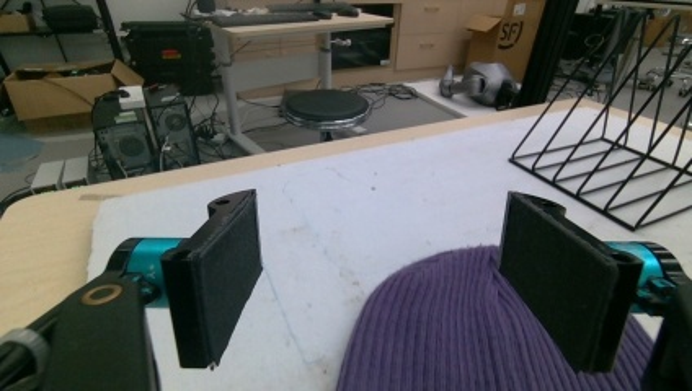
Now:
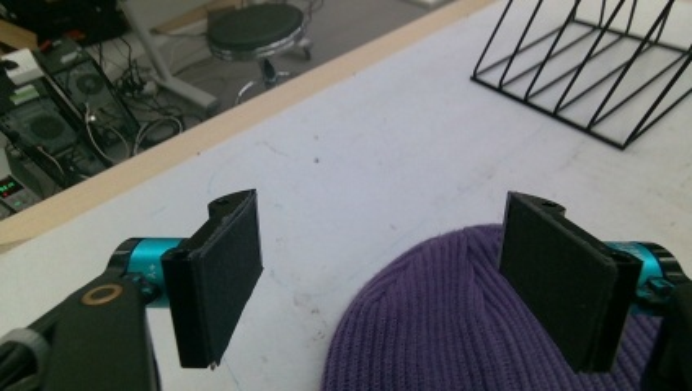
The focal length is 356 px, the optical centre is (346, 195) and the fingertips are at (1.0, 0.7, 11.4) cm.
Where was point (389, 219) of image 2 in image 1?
[426, 236]
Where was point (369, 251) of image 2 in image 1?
[406, 254]
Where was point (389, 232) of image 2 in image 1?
[424, 245]
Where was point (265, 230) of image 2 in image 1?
[323, 224]
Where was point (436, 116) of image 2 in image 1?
[477, 179]
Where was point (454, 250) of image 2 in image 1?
[478, 256]
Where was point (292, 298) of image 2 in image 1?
[339, 271]
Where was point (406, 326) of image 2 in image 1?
[429, 306]
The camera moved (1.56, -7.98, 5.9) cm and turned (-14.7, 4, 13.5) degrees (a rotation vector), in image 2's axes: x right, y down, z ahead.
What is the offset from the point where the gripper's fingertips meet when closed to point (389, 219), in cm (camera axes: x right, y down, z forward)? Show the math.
Same point in image 1: (426, 236)
Lens distortion: small
Without the rotation = (426, 236) rotated by (14.7, -4, -13.5) degrees = (398, 128)
Disparity in y = 128 − 219 = -91 px
Pixels from centre = 128 − 195 = -67 px
Depth = (focal length × move down − pixels from centre × move ahead) ÷ disparity = (356 × (-7.98) − (-67) × 5.9) ÷ (-91) = (-2840.88 − (-395.3)) ÷ (-91) = -2445.58 ÷ (-91) = 26.9 cm
Right of the camera = (x − centre x) × depth ÷ focal length = (389 − 346) × 26.9 ÷ 356 = 3.2 cm
Down from the camera = (y − centre y) × depth ÷ focal length = (219 − 195) × 26.9 ÷ 356 = 1.8 cm
Offset = (right, down, depth) − fingertips = (3.2, 1.8, 26.9) − (1.0, 0.7, 11.4) = (2.2, 1.1, 15.5) cm
Is that point where the fingertips would close? no
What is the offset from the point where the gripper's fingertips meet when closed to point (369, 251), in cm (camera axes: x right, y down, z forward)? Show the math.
Same point in image 1: (406, 254)
Lens distortion: small
Without the rotation = (406, 254) rotated by (14.7, -4, -13.5) degrees = (382, 150)
Disparity in y = 150 − 251 = -101 px
Pixels from centre = 150 − 195 = -45 px
Depth = (focal length × move down − pixels from centre × move ahead) ÷ disparity = (356 × (-7.98) − (-45) × 5.9) ÷ (-101) = (-2840.88 − (-265.5)) ÷ (-101) = -2575.38 ÷ (-101) = 25.5 cm
Right of the camera = (x − centre x) × depth ÷ focal length = (369 − 346) × 25.5 ÷ 356 = 1.6 cm
Down from the camera = (y − centre y) × depth ÷ focal length = (251 − 195) × 25.5 ÷ 356 = 4.0 cm
Offset = (right, down, depth) − fingertips = (1.6, 4.0, 25.5) − (1.0, 0.7, 11.4) = (0.6, 3.3, 14.1) cm
Is that point where the fingertips would close? no
